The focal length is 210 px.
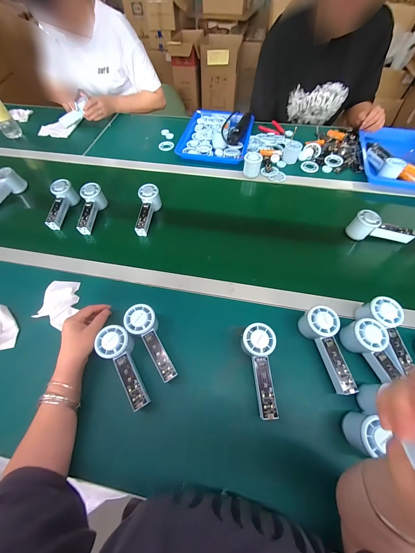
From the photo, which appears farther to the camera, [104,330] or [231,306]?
[231,306]

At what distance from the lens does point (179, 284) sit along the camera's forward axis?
51.2 cm

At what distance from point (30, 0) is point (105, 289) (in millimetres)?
1001

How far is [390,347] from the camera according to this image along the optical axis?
382mm

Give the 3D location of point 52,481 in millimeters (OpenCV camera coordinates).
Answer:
(-203, 269, 280)

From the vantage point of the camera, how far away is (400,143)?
77.4 cm

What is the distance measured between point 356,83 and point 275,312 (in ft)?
3.291

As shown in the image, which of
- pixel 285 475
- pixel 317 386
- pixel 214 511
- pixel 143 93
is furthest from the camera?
pixel 143 93

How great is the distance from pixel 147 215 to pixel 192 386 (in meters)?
0.445

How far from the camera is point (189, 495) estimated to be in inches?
9.97

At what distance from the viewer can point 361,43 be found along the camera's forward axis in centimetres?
72.5

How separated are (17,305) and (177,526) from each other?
0.527 metres

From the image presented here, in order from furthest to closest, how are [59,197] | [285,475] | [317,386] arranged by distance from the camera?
1. [59,197]
2. [317,386]
3. [285,475]

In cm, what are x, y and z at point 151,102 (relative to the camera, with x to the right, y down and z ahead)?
(-25.9, -79.9, 98.2)

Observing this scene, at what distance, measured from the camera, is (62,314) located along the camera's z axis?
18.21 inches

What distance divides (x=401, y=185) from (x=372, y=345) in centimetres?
56.2

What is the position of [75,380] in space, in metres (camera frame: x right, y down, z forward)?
(-0.233, 0.183, 0.376)

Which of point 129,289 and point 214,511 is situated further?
point 129,289

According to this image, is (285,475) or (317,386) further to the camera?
(317,386)

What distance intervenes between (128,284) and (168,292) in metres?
0.095

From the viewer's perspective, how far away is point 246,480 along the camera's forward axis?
35.3cm

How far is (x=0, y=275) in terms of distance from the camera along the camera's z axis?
1.741ft

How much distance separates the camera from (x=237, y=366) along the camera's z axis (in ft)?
1.444
